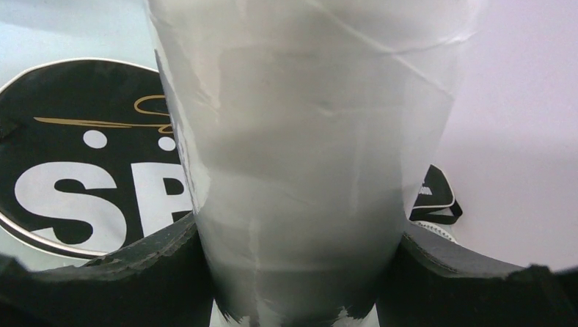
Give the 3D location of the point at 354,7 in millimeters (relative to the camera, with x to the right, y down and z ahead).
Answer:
(10, -23, 46)

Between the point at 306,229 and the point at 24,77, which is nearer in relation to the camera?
the point at 306,229

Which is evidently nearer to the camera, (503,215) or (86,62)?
(86,62)

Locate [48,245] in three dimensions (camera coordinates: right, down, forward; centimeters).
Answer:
(-18.6, 6.3, 24.4)

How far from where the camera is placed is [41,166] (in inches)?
10.88

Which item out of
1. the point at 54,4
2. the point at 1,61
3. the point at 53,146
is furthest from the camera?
the point at 54,4

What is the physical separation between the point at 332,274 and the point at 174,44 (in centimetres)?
6.2

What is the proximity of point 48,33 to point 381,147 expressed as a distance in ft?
1.47

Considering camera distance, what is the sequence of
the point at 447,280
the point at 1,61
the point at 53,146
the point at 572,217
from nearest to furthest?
1. the point at 447,280
2. the point at 53,146
3. the point at 1,61
4. the point at 572,217

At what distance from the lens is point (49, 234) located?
0.811 ft

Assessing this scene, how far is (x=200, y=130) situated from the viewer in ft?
0.20

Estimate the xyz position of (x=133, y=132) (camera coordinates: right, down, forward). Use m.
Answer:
(-0.171, -0.034, 0.348)

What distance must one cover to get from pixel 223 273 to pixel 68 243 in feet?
0.74

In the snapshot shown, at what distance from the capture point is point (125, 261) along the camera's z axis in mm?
76

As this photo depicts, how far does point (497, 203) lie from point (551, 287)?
0.63 metres

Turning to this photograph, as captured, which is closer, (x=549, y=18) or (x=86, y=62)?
(x=86, y=62)

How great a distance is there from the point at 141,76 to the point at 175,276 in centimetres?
35.9

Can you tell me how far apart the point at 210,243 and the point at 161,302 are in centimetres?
1.8

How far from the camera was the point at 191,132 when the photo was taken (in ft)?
0.21

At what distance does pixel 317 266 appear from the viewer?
0.08 meters

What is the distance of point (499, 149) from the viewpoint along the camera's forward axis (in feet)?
1.84

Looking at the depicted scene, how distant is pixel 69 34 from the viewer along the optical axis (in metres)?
0.38

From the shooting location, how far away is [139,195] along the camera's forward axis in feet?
1.01
